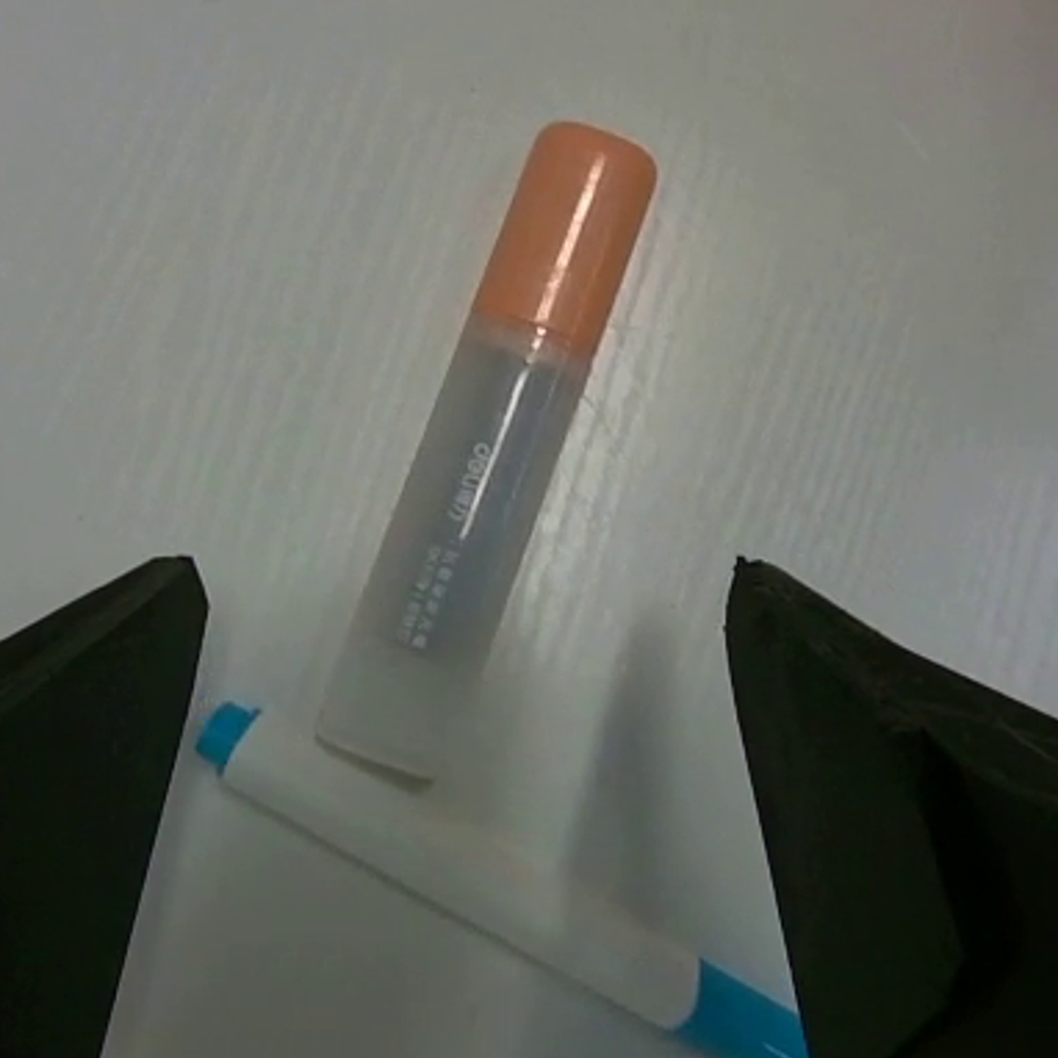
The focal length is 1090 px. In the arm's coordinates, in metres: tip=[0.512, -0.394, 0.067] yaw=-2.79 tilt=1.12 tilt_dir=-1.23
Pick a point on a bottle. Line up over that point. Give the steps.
Bottle: at (416, 646)
Spot straight below the gripper: (461, 622)
Offset right in the image ≈ -0.008 m
Offset up in the image ≈ -0.005 m
Image right, in the arm's axes = (cos(yaw), sin(yaw)) = (cos(-2.79), sin(-2.79)) = (-0.939, -0.344)
Image up, in the arm's axes = (-sin(yaw), cos(yaw)) = (0.344, -0.939)
Move = offset right × image right + offset up × image up = -0.008 × (-0.939, -0.344) + (-0.005) × (0.344, -0.939) = (0.006, 0.007) m
Target = tip + move = (0.512, -0.394) + (0.006, 0.007) = (0.518, -0.387) m
Distance to move = √(0.006² + 0.007²) = 0.009 m
Lined up before moving (within 0.02 m)? 0.009 < 0.02, so yes
